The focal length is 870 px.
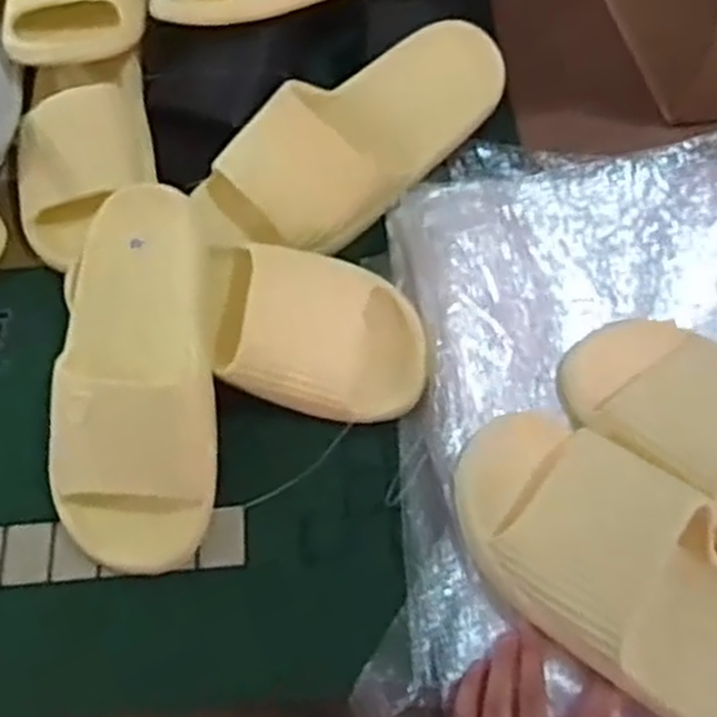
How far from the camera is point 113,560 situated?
0.540m

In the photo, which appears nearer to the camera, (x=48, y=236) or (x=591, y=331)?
(x=591, y=331)

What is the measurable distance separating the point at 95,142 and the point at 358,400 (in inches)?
10.79

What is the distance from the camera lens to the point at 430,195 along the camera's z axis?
1.957ft

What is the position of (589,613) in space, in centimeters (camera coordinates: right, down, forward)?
(13.0, 14.3, 48.1)

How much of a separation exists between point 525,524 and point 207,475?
0.661ft

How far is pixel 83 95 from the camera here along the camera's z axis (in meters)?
0.647

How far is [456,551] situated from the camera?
53.4 centimetres

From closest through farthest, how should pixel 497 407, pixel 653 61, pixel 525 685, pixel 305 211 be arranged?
pixel 525 685, pixel 497 407, pixel 305 211, pixel 653 61

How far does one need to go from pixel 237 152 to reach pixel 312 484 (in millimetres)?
244

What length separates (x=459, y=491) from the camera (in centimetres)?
53.1

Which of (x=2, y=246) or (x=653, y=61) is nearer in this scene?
(x=2, y=246)

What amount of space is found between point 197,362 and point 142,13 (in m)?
0.301

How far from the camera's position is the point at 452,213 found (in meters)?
0.590

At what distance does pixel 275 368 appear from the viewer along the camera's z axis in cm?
56.4

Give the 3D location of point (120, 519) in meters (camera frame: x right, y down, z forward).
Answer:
(-0.146, 0.099, 0.542)

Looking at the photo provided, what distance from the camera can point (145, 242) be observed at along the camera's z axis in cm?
58.5

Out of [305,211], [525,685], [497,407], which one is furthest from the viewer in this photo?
[305,211]

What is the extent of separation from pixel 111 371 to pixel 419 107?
0.285 meters

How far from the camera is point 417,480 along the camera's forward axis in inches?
22.11

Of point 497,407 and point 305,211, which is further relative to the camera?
point 305,211

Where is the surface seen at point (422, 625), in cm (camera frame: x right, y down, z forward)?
(3.9, 16.0, 51.9)

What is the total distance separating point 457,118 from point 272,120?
0.134 metres
